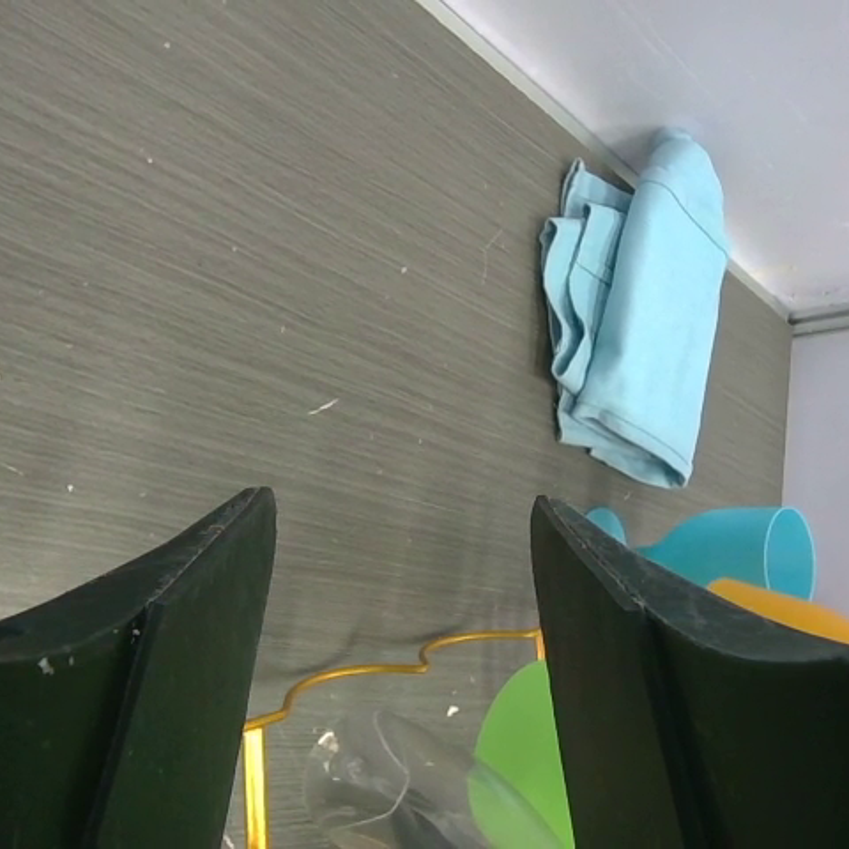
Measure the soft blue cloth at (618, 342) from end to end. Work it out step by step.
True size: about 26.9 cm
Edge pixels: (600, 458), (647, 164)
Size in pixels = sqrt((647 - 600)^2 + (458 - 164)^2) = 298 px
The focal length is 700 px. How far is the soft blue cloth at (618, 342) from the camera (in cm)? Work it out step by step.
Depth = focal length * true size / size in pixels = 700 * 26.9 / 298 = 63.2 cm
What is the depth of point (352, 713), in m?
0.45
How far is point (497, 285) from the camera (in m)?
0.56
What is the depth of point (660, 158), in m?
0.64
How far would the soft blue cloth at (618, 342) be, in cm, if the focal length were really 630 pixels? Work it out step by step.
Depth = focal length * true size / size in pixels = 630 * 26.9 / 298 = 56.9 cm
